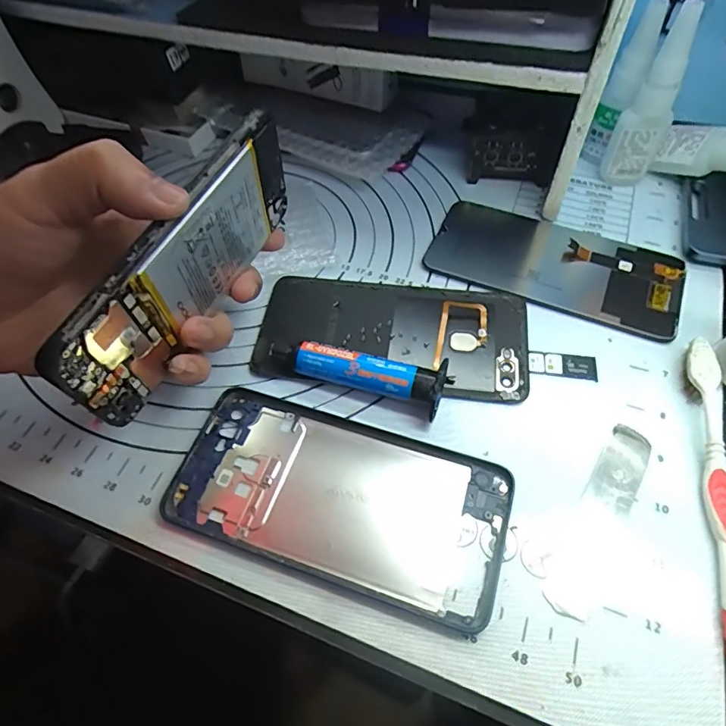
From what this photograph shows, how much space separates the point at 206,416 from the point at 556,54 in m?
0.26

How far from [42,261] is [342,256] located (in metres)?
0.17

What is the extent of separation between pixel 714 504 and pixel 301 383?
20.2cm

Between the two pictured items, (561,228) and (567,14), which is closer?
(567,14)

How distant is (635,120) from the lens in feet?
1.01

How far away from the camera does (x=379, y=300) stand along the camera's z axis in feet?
0.97

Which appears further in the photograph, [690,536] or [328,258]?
[328,258]

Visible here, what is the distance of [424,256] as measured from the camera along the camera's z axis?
31.3 cm

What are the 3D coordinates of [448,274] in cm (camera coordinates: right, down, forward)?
(5.3, -5.5, 30.8)

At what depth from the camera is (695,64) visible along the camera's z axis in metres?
0.31

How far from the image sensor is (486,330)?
279 millimetres

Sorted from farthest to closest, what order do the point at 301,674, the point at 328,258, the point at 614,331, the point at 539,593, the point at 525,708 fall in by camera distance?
the point at 301,674 > the point at 328,258 > the point at 614,331 > the point at 539,593 > the point at 525,708

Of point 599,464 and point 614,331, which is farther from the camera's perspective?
point 614,331

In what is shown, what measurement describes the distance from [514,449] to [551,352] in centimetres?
6.3

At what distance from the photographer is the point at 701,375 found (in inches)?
9.61

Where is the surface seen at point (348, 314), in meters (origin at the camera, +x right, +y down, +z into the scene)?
(-0.008, -0.028, 0.290)

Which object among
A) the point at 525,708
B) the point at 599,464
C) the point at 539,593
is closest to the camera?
the point at 525,708

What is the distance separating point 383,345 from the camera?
0.919ft

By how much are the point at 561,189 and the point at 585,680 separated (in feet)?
0.86

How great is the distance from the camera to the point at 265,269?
1.008 ft

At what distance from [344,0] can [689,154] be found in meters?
0.24

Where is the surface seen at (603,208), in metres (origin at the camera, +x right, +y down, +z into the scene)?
(0.164, -0.105, 0.334)

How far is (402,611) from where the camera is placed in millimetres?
206
